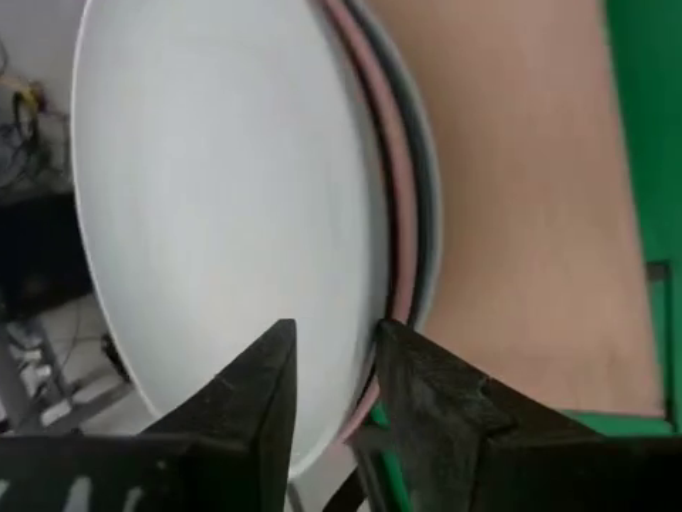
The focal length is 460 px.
Advance the TCP 5cm along its approach direction: would it remain short of the pale mint-white round plate at column 223, row 214? Answer in JSON.

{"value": true}

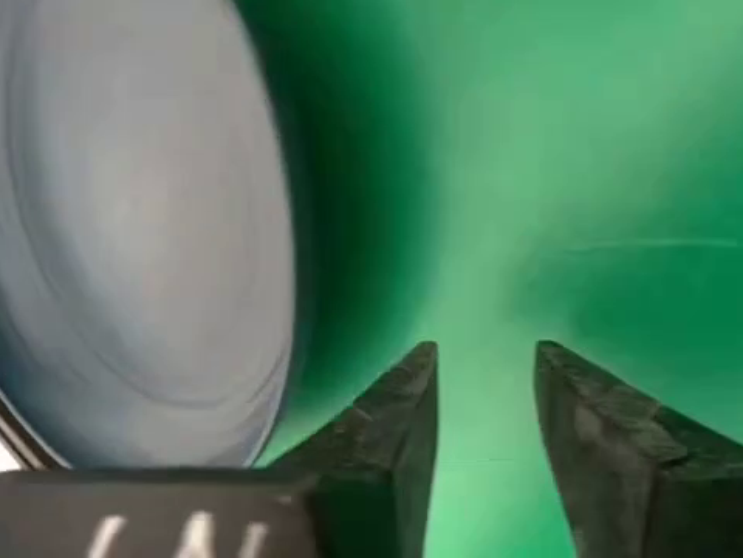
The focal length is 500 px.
Advance the TCP 4.6cm along its approach direction: would it remain short of the plate at column 115, row 233? Answer in JSON.

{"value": true}

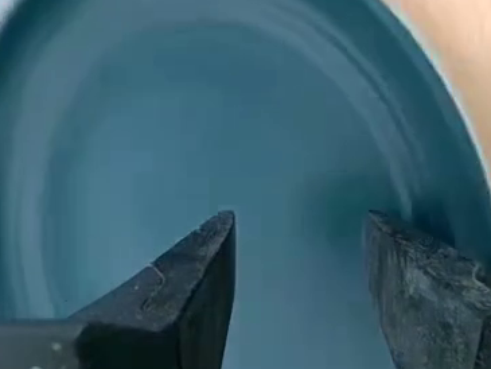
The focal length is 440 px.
Advance the TCP 3cm along its approach direction: would it remain short of the teal plate at column 207, row 89? Answer in JSON.

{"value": true}

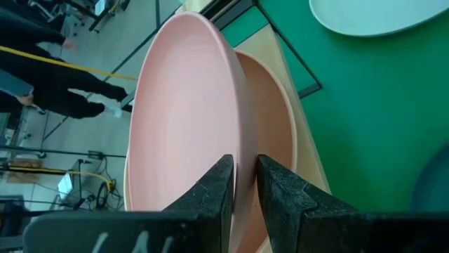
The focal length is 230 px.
Advance the TCP 4cm along its approach direction: would it remain short of the salmon plate at column 276, row 120? Answer in JSON.

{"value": true}

